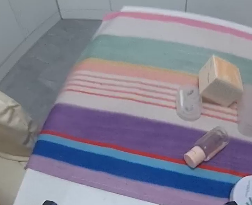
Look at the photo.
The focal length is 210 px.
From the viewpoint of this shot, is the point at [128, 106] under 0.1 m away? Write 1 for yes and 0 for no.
0
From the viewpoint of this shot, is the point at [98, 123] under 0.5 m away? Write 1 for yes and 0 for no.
1
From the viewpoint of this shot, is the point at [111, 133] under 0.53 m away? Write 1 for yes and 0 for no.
1
